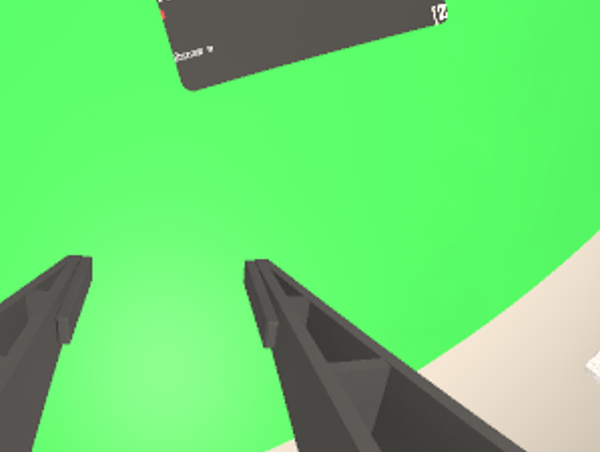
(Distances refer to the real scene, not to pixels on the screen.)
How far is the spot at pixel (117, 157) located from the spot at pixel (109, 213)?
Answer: Straight line: 1.6cm.
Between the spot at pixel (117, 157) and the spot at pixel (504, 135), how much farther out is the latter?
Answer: It's 3.6cm deeper.
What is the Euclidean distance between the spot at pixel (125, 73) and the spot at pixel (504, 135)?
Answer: Approximately 12.6cm.
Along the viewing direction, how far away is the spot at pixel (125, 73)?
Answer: The camera is 11.6cm from the spot at pixel (125, 73).
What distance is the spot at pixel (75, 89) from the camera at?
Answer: The spot at pixel (75, 89) sits about 11.3cm away.
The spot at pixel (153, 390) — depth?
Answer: 15.0cm from the camera.
